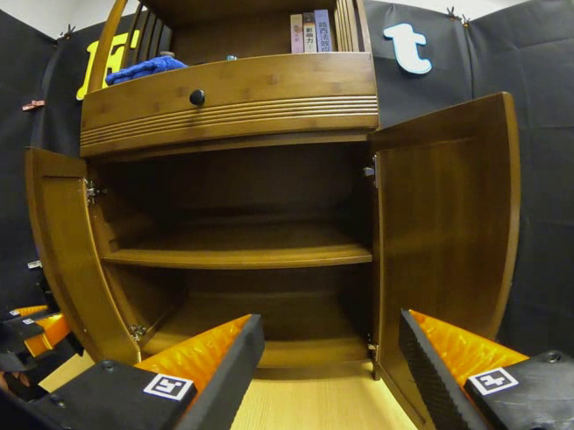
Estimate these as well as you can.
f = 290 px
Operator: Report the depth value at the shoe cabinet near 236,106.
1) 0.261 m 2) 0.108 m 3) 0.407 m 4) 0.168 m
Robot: 3
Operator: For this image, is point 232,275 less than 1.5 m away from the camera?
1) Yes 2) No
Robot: 1
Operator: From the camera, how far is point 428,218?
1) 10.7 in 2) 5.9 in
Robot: 1
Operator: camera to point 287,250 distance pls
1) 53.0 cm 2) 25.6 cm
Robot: 1
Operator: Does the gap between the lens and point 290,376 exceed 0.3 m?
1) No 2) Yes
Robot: 2
